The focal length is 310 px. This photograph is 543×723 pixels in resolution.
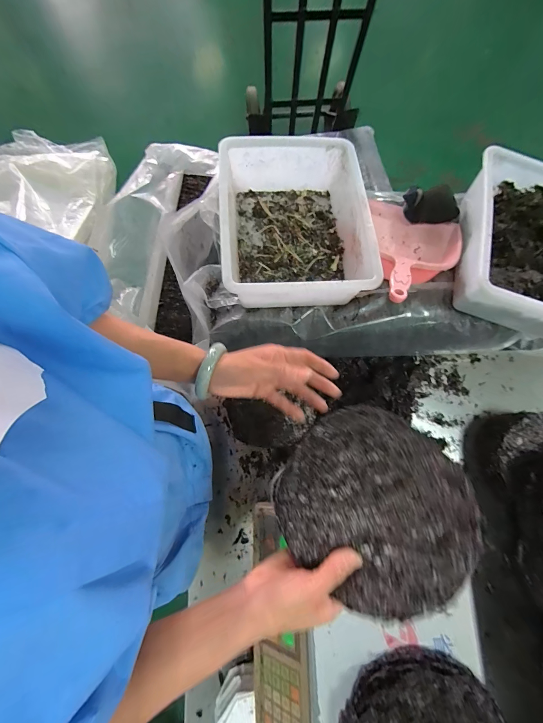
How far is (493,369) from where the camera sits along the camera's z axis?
776mm

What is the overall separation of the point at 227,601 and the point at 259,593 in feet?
0.117

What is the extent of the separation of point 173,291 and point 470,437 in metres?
0.841

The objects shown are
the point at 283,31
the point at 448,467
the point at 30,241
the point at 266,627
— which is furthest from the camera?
the point at 283,31

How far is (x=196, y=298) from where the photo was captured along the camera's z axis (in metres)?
0.603

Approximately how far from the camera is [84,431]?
237 mm

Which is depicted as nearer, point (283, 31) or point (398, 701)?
point (398, 701)

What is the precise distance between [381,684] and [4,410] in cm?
50.8

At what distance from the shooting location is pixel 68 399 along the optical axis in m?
0.233

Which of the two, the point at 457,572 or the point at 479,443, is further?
the point at 479,443

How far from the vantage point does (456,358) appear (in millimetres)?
780

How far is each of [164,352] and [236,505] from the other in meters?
0.470

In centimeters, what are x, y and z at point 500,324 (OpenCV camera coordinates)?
(47.8, -7.8, 64.0)

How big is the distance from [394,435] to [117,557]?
0.978 ft

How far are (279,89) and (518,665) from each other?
207.6 centimetres

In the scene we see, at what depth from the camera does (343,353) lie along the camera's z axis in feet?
2.341

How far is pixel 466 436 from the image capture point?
29.07 inches

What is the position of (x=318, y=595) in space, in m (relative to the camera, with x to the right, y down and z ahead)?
(0.045, 0.224, 0.294)

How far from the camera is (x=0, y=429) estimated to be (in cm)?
17.9

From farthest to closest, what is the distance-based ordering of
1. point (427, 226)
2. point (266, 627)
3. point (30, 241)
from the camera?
point (427, 226) → point (266, 627) → point (30, 241)

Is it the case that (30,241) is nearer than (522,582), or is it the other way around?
(30,241)

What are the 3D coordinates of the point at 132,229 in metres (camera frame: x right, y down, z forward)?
(-0.406, -0.386, 0.899)

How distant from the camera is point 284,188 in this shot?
2.343ft
